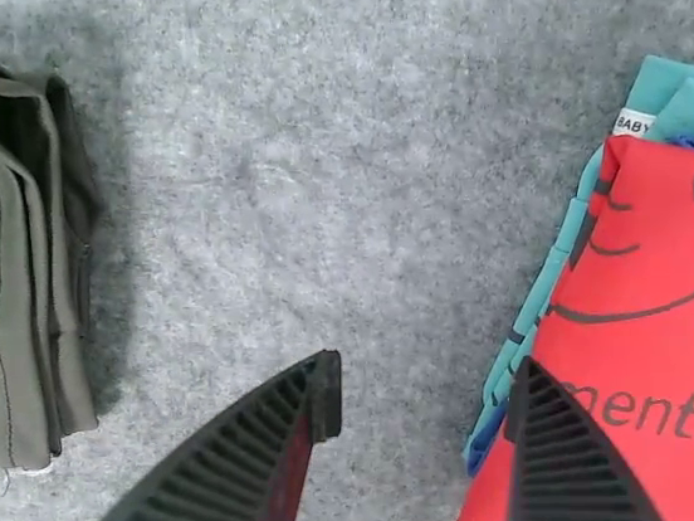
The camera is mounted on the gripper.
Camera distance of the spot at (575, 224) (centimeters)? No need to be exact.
21
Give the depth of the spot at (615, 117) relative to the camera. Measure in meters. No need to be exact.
0.21
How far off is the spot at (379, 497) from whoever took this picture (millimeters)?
254
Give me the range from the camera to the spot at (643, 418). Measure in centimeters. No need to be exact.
19
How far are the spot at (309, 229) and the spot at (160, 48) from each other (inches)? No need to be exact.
3
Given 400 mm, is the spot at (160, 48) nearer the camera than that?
Yes.
